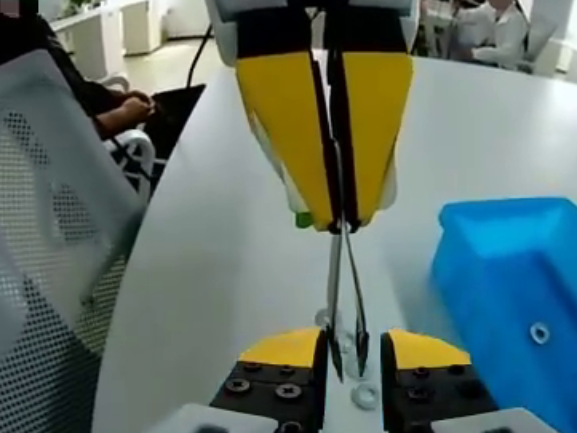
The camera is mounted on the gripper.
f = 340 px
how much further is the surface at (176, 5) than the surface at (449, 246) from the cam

348.1 cm.

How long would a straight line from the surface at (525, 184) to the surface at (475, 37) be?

207.3 cm.

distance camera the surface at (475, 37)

174.6 cm.

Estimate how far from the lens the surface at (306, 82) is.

8.6 cm.

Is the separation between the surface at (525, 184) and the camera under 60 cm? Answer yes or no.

Yes.

